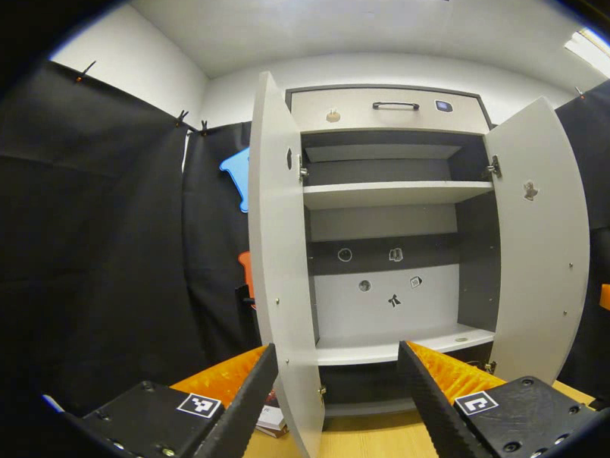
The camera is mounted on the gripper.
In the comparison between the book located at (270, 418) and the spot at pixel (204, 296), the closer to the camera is the book located at (270, 418).
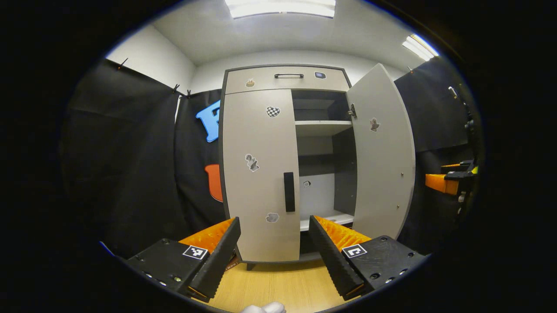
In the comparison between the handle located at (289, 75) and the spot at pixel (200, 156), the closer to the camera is the handle located at (289, 75).
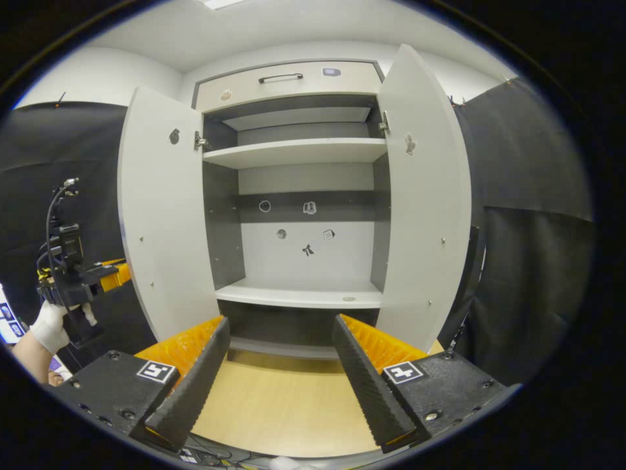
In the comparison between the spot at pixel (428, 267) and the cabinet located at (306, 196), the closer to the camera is the spot at pixel (428, 267).
